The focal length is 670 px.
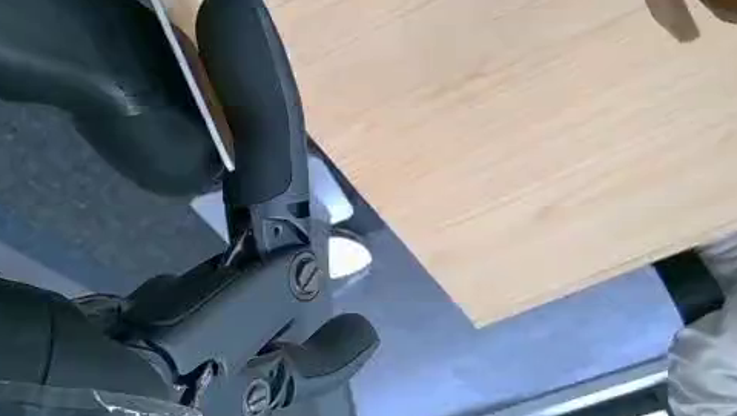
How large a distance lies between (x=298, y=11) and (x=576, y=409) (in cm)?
339.9

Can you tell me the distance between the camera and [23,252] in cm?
155.9

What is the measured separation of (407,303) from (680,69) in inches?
72.74

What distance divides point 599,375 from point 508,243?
2837 millimetres

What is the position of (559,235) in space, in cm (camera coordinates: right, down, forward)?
(13.6, 1.9, 51.4)

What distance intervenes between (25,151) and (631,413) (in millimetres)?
2949

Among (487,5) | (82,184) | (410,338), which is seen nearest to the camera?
(487,5)

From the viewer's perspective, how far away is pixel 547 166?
437 mm

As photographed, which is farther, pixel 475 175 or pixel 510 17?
pixel 475 175

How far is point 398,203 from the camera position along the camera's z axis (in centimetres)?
43.0

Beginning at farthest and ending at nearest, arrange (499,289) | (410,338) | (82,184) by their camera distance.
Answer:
1. (410,338)
2. (82,184)
3. (499,289)

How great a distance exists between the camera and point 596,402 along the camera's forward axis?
337.8 centimetres

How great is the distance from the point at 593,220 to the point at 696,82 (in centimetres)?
13.2

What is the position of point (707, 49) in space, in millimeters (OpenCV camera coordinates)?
(179, -86, 382)

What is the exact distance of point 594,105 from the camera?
39.8 centimetres

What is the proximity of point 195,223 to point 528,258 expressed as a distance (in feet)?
3.975

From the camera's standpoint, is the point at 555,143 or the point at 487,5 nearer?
the point at 487,5

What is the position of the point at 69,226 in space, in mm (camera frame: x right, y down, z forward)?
(-719, 47, 1517)

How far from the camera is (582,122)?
0.408 metres

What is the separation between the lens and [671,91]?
1.329 ft

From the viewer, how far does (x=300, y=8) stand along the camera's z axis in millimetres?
288

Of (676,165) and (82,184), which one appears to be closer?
(676,165)

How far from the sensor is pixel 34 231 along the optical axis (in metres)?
1.502
